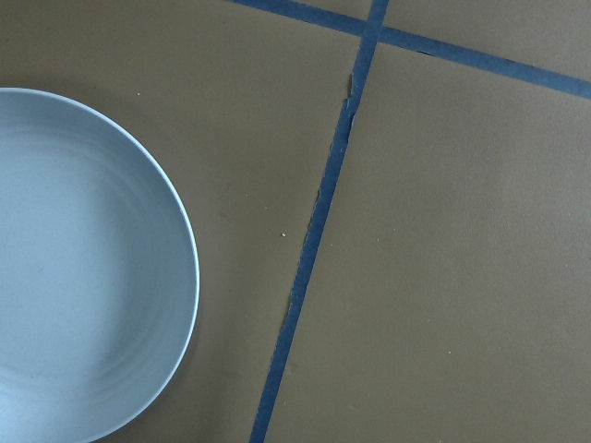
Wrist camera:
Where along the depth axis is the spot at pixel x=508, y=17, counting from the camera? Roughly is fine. 27 cm
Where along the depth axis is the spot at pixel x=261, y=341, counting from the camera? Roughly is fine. 29 cm
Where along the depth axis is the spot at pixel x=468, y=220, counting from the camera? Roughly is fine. 28 cm
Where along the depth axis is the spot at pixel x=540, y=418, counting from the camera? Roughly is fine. 29 cm
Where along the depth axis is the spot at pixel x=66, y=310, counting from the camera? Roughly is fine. 29 cm
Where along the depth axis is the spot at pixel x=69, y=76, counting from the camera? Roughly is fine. 28 cm
